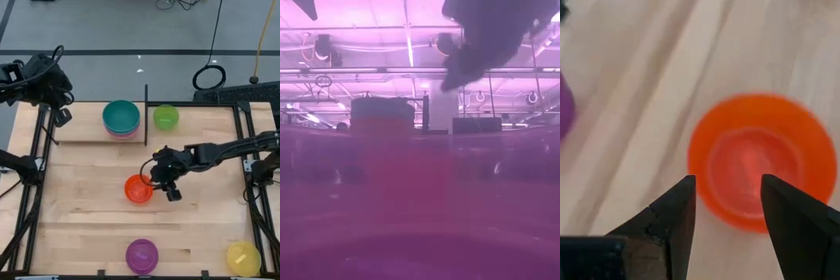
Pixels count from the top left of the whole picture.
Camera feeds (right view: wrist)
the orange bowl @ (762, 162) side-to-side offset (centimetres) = 4.7 to the right
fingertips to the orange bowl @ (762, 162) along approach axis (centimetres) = 12.5
